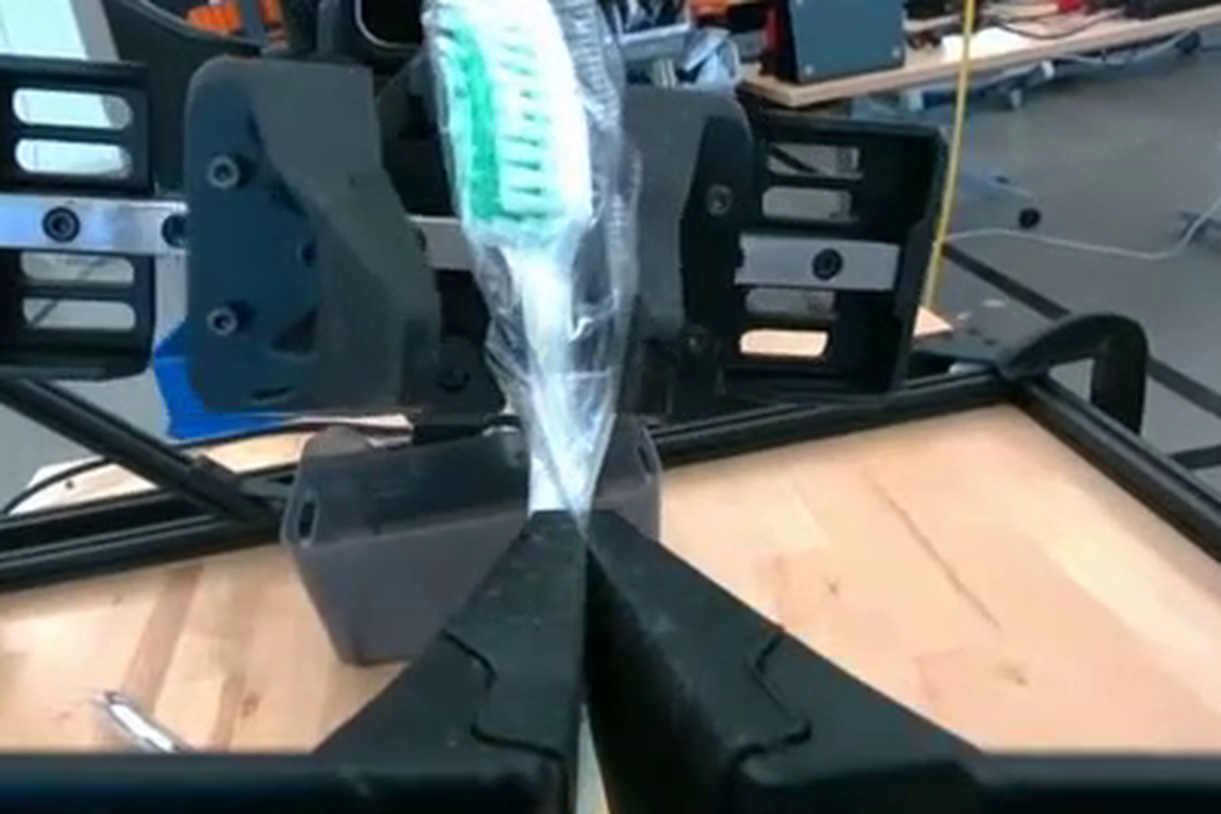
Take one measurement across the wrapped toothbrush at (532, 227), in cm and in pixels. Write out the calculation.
Actual span ≈ 2.0 cm
Endpoints: (465, 247), (637, 197)
Span in pixels = √((637 - 465)² + (247 - 197)²) = 179 px
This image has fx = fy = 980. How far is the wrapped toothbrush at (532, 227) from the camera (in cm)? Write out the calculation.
Depth = focal length × actual span / span in pixels = 980 × 2.0 / 179 = 10.9 cm
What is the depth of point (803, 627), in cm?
48.2
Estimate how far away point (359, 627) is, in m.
0.499
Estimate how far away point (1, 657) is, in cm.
58.7
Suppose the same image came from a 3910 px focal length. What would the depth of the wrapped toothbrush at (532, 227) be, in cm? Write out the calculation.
Depth = focal length × actual span / span in pixels = 3910 × 2.0 / 179 = 43.7 cm
